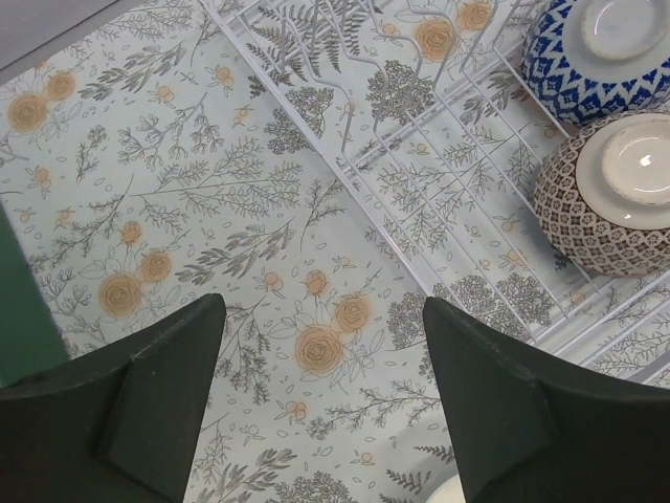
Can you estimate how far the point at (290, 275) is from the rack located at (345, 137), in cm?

about 12.8 cm

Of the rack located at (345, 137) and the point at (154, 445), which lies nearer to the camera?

the point at (154, 445)

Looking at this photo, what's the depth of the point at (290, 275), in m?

about 0.349 m

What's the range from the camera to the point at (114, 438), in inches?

about 2.9 in

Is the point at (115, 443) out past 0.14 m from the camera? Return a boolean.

false

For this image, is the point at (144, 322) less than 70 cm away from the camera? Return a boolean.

true

